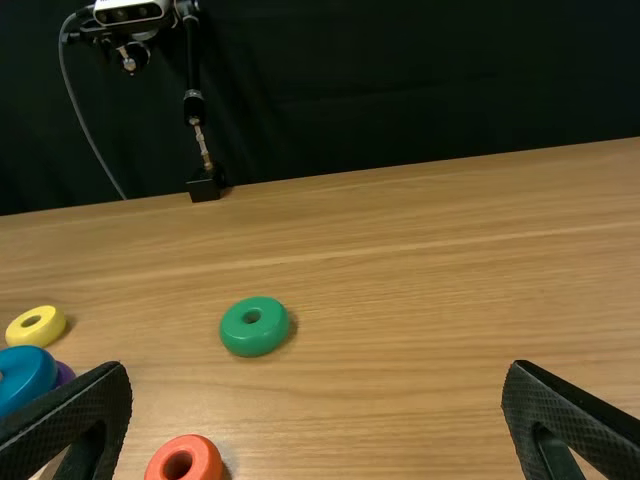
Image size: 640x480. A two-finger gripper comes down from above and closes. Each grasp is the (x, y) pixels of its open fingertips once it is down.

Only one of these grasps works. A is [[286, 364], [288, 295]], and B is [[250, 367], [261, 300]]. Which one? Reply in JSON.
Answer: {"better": "B", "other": "slips"}

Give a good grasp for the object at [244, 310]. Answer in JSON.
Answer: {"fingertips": [[210, 347], [300, 316]]}

